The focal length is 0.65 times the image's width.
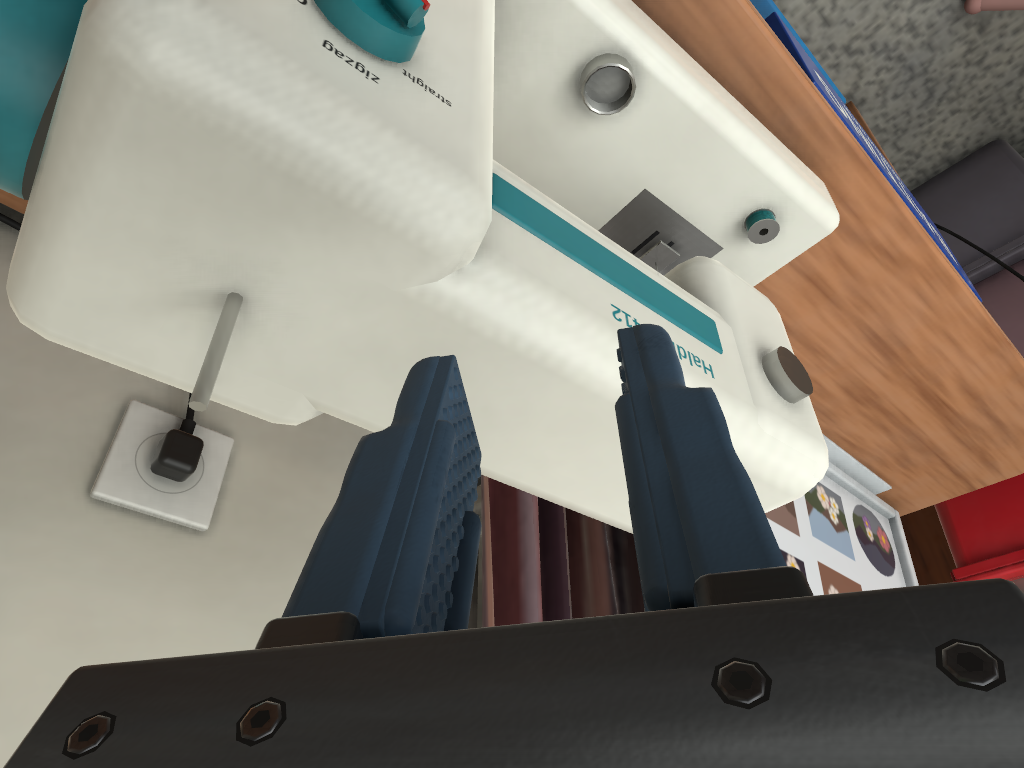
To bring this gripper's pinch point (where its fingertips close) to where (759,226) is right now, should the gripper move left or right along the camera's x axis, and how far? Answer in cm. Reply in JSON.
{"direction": "right", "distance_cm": 15.5}

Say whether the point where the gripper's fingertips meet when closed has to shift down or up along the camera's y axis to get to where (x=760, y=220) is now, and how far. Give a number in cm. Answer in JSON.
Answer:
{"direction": "up", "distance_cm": 10.9}

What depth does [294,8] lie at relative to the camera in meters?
0.20

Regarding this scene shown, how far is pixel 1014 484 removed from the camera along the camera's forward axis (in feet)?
3.51

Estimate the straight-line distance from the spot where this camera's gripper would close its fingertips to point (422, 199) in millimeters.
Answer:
83

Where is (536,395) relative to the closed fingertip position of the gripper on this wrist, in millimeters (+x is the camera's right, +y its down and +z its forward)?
(2, 2, 115)

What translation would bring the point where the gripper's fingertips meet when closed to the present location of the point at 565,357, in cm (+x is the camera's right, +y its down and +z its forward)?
(1.2, -1.2, 10.1)

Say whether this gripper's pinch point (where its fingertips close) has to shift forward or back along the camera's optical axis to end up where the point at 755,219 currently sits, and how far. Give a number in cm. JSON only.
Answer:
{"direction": "forward", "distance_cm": 29.3}

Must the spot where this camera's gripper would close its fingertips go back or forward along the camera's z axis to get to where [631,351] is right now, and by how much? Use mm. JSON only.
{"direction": "back", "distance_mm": 20}

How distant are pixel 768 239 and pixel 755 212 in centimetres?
2.0

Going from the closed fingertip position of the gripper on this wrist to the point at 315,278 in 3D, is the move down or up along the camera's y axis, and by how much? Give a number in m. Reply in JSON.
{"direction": "up", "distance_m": 0.037}

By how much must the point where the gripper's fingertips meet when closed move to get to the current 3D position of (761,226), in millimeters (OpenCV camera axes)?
(156, -106, 292)

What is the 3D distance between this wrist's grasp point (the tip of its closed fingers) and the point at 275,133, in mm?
103

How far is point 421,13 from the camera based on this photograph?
0.21 metres

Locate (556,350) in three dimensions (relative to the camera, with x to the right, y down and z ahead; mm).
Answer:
(16, -12, 251)

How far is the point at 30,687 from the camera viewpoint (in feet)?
1.33

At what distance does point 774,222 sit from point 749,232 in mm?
16

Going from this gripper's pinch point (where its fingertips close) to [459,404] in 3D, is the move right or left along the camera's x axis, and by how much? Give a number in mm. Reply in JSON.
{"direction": "left", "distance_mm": 19}

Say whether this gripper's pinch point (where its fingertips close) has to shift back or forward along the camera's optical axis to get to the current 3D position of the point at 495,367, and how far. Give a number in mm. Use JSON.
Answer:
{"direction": "forward", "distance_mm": 101}

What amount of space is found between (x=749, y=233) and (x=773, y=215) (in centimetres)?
2.0
